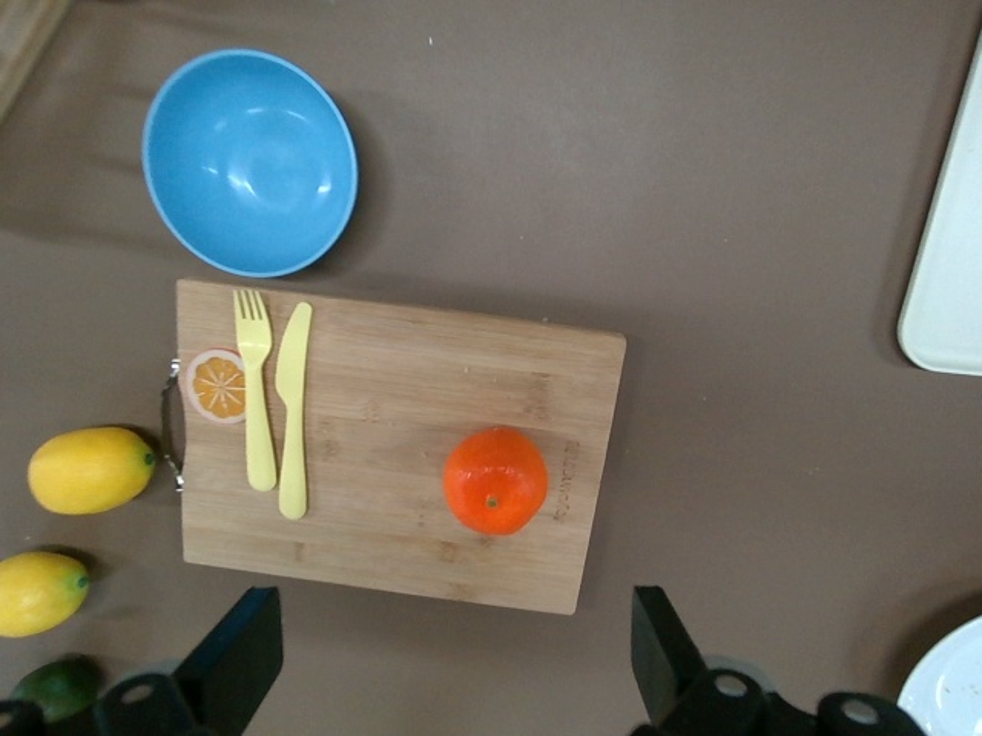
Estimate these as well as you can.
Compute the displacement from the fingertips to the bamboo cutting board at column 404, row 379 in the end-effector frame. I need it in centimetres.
5.9 left, then 3.3 up, then 28.8 forward
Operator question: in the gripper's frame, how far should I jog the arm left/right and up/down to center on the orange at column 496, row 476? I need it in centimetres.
1.0 right, then 2.8 down
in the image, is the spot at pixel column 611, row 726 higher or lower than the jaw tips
lower
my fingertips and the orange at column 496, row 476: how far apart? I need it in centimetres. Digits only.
24.2
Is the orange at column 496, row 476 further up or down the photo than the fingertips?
up
